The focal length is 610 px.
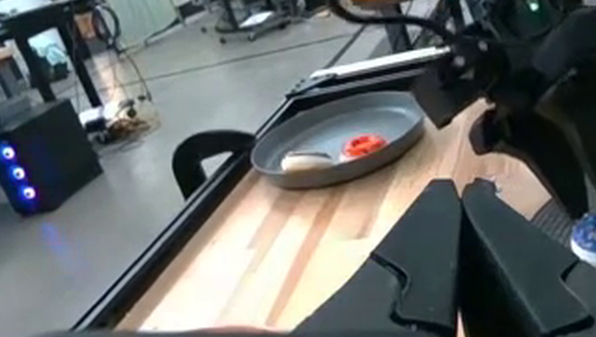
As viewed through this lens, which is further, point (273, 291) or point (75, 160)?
point (75, 160)

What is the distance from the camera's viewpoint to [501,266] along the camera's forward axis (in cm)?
7.2

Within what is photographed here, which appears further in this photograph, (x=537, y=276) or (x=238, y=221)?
(x=238, y=221)

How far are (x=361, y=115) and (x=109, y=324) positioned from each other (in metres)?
0.371

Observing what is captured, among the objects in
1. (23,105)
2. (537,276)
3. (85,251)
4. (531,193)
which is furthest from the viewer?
(23,105)

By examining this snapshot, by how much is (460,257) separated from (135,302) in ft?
1.606

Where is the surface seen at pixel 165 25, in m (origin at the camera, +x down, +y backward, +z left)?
(-1.197, -5.216, 1.081)

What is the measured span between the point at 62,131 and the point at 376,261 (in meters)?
3.813

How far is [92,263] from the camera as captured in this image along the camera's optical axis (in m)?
2.770

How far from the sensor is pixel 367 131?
2.297 ft

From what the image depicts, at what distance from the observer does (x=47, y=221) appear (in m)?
3.405

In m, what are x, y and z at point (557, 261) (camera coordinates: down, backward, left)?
(0.011, -0.070, -0.031)

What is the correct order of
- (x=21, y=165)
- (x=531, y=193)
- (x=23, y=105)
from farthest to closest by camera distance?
1. (x=23, y=105)
2. (x=21, y=165)
3. (x=531, y=193)

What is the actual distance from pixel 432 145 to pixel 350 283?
22.28 inches

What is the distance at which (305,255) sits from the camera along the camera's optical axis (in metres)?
0.512

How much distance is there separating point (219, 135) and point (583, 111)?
1.580ft

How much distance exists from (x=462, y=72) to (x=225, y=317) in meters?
0.252

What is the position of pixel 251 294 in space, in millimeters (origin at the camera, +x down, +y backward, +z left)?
(96, -490, 33)

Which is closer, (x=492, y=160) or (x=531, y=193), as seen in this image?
(x=531, y=193)

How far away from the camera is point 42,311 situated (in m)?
2.544

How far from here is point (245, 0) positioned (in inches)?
202.10

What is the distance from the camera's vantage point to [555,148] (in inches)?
14.83

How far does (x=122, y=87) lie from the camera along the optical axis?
456.3 cm
